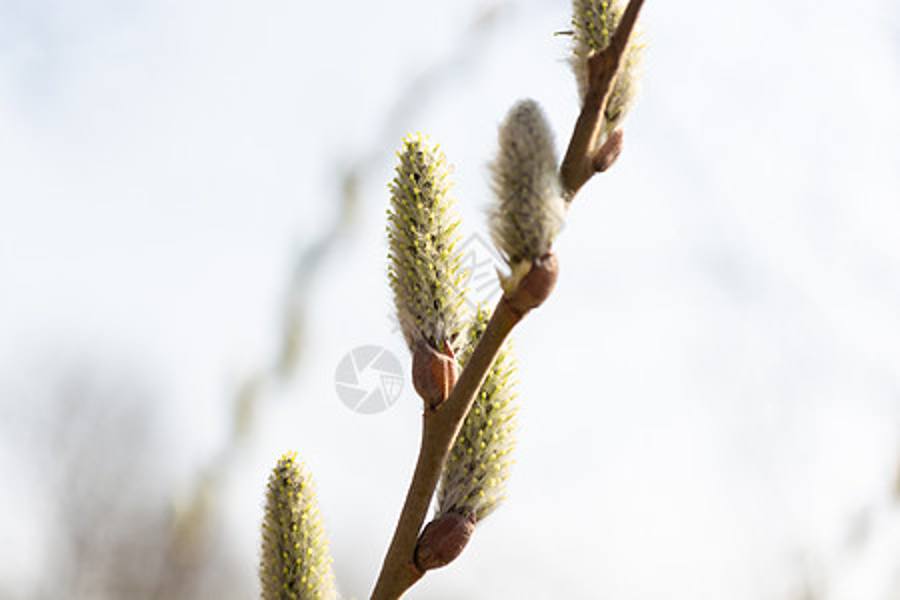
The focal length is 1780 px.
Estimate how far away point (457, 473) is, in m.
0.246
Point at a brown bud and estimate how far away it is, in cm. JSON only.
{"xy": [435, 373], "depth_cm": 24.1}
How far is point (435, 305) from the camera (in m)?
0.246
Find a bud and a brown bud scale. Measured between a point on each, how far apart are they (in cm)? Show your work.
Bud: pixel (425, 249), depth ≈ 24.5 cm
Brown bud scale: pixel (443, 541), depth ≈ 24.0 cm
Difference in the image plane ≈ 4.0 cm
Depth difference = 24.5 − 24.0 = 0.5 cm
Straight-line distance = √(difference in the image plane² + depth difference²) = √(4.0² + 0.5²) = 4.0 cm
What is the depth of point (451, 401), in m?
0.237
